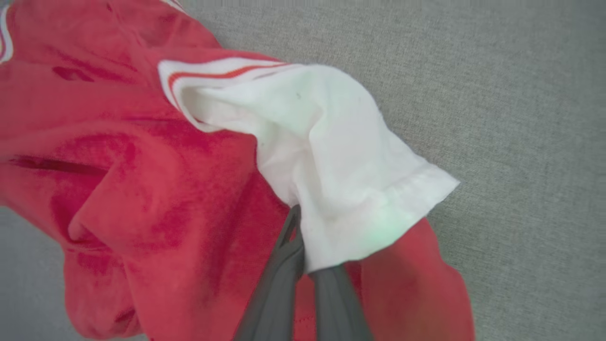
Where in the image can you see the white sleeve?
[341,156]

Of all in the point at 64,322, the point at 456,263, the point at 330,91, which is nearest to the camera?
the point at 330,91

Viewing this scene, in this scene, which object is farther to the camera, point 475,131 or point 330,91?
point 475,131

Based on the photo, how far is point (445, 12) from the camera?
161 mm

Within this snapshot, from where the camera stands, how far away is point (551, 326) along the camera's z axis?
0.399ft

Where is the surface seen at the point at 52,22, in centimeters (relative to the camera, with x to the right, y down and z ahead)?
(-18.1, -10.8, 15.7)

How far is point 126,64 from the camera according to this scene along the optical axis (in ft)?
0.48

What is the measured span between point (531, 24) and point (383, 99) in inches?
5.01

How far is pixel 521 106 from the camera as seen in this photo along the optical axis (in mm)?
143

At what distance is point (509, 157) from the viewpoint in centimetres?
13.8

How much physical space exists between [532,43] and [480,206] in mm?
124

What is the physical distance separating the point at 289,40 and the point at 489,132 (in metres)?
0.14

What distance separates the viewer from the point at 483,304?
126 mm

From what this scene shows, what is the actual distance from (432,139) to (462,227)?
53 millimetres

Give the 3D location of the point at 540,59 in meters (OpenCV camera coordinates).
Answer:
(0.162, -0.075, 0.150)

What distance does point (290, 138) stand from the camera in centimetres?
10.5

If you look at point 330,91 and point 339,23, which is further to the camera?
point 339,23

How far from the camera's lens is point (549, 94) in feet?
0.47
